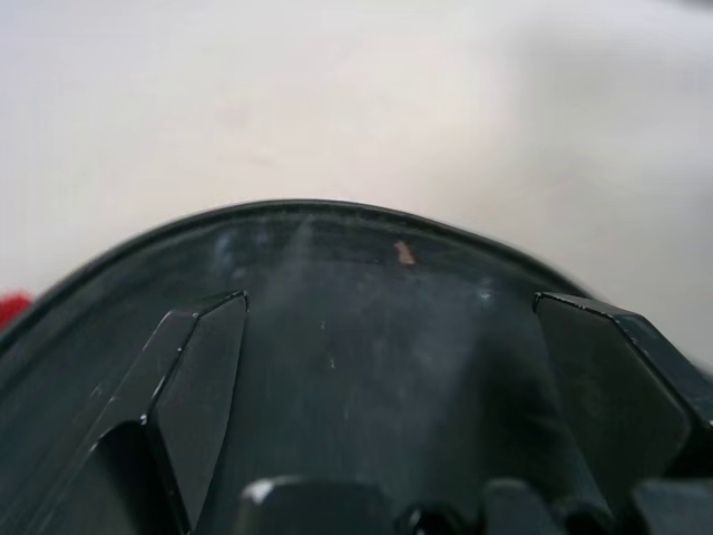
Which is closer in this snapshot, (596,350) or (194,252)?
(596,350)

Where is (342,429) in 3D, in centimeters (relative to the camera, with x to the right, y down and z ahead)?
(-0.3, 3.6, 9.8)

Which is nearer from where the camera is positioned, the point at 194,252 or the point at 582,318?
the point at 582,318

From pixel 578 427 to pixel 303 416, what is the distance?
0.057 metres

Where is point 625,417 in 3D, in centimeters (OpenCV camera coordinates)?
(4.4, 2.4, 7.0)

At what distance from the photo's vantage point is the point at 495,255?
125 mm

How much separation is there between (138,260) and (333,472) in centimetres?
7.3

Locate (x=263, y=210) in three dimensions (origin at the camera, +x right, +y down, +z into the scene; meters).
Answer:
(-0.028, -0.017, 0.131)

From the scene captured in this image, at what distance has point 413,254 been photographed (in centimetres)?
12.5

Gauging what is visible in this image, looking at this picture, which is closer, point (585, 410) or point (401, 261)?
point (585, 410)

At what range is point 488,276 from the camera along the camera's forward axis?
0.122 metres

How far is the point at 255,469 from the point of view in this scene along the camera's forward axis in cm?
8.9

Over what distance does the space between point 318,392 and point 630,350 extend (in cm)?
6.5

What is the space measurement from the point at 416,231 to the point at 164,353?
8.2 centimetres

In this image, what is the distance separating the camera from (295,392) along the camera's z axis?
102 millimetres

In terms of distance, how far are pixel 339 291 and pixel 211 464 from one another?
0.183 feet

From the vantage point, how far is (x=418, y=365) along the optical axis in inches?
4.29

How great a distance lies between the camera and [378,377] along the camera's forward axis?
10.7cm

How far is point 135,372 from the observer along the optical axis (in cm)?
6.3

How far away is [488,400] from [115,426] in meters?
0.080

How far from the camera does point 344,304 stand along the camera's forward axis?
11.7 cm
